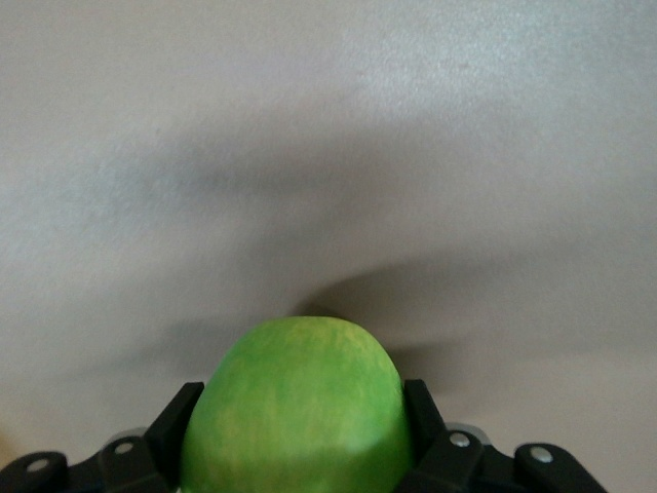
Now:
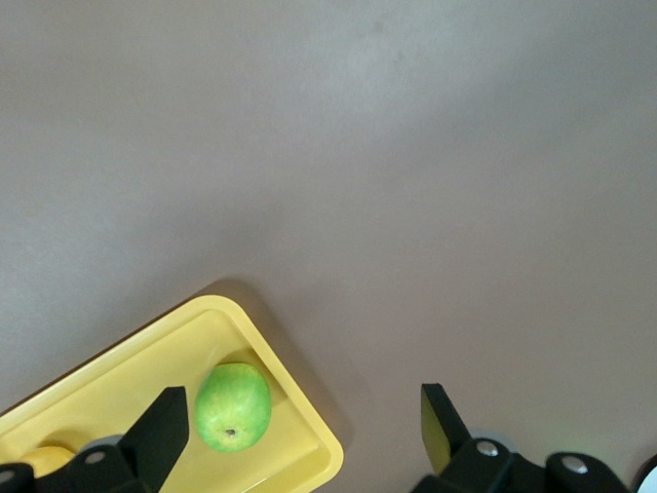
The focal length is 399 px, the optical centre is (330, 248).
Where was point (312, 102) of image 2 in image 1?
[128, 150]
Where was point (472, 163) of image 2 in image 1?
[474, 376]
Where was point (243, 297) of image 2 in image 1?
out of view
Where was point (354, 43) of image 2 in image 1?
[241, 34]
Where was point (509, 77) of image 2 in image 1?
[640, 215]
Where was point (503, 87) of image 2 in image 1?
[613, 236]
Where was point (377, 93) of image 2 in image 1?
[278, 169]
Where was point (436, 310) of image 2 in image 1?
out of view
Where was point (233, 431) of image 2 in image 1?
out of view
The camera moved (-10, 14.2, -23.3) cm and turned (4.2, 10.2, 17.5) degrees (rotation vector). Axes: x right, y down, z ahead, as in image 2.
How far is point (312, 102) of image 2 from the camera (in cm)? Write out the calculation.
Match in image 1: (128, 150)
Lens distortion: small
With the camera's turn undone = (128, 150) rotated by (-4.2, -10.2, -17.5) degrees = (13, 254)
Parallax in x = 13 - 312 = -299 px
Pixels from centre = 13 - 330 = -317 px
Depth = (focal length · move right - pixels from centre · move ahead) / parallax = (399 · (-10) - (-317) · (-23.3)) / (-299) = (-3990 - 7386.1) / (-299) = -11376.1 / (-299) = 38.0 cm
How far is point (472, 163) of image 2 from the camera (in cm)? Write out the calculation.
Match in image 1: (474, 376)
Lens distortion: small
With the camera's turn undone = (474, 376) rotated by (-4.2, -10.2, -17.5) degrees = (435, 363)
Parallax in y = 363 - 163 = 200 px
Pixels from centre = 363 - 248 = 115 px
Depth = (focal length · move down - pixels from centre · move ahead) / parallax = (399 · 14.2 - 115 · (-23.3)) / 200 = (5665.8 - (-2679.5)) / 200 = 8345.3 / 200 = 41.7 cm
